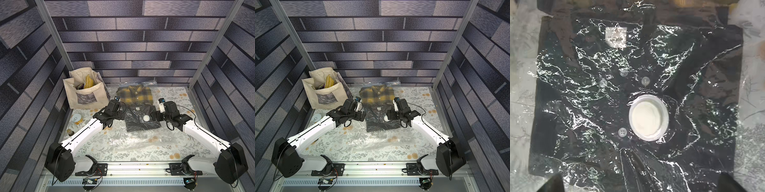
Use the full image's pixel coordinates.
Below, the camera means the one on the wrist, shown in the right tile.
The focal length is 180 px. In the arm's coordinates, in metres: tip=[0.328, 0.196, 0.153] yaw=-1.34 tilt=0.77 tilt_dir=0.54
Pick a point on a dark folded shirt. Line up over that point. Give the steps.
Dark folded shirt: pixel (597, 101)
Spot straight below the gripper: (667, 156)
Offset right in the picture ≈ -0.088 m
Offset up in the picture ≈ 0.062 m
Picture right, in the arm's axes = (cos(yaw), sin(yaw)) = (cos(-1.34), sin(-1.34)) = (0.229, -0.973)
Picture up, in the arm's axes = (-sin(yaw), cos(yaw)) = (0.973, 0.229)
Move = offset right · picture right + offset up · picture up = -0.088 · (0.229, -0.973) + 0.062 · (0.973, 0.229) = (0.040, 0.100) m
Target = tip + move = (0.328, 0.196) + (0.040, 0.100) = (0.368, 0.296) m
Length of the move = √(0.040² + 0.100²) = 0.108 m
Lined up before moving (within 0.02 m)? 0.108 ≥ 0.02, so no
